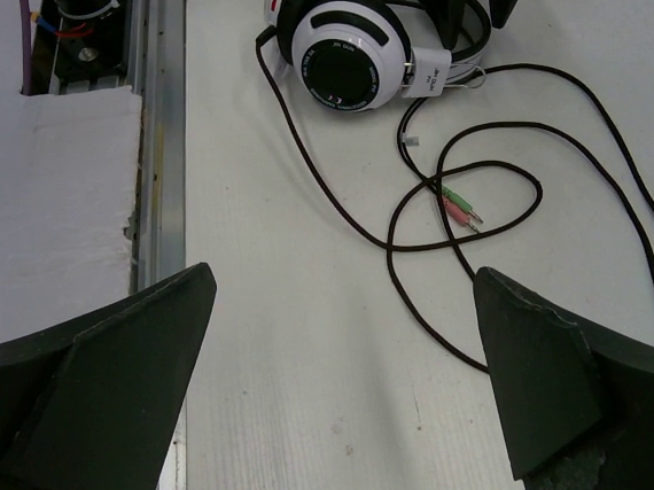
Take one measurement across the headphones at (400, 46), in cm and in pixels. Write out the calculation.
Physical size: about 19.3 cm
Endpoints: (265, 17), (478, 64)
Size in the image = sqrt((478 - 265)^2 + (64 - 17)^2) = 218 px
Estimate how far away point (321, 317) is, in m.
0.331
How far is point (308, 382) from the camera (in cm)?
31.0
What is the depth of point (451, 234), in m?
0.354
